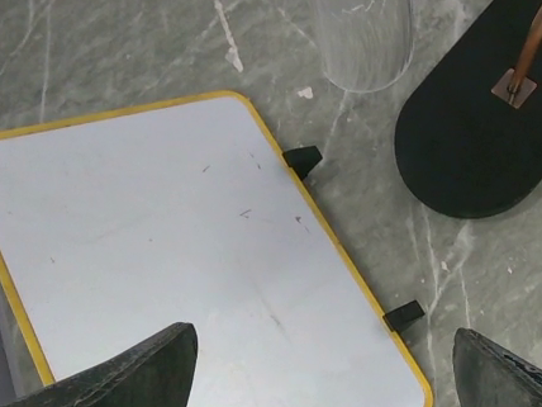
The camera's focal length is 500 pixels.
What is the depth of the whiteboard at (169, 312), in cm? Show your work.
Actual size ≈ 20.8 cm
Edge pixels: (45, 379), (327, 228)
Size in pixels = √((327 - 45)² + (379 - 228)²) = 320 px
Depth = focal length × actual size / size in pixels = 500 × 20.8 / 320 = 32.5 cm
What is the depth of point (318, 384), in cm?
31.8
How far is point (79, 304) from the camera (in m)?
0.290
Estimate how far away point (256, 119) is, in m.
0.402
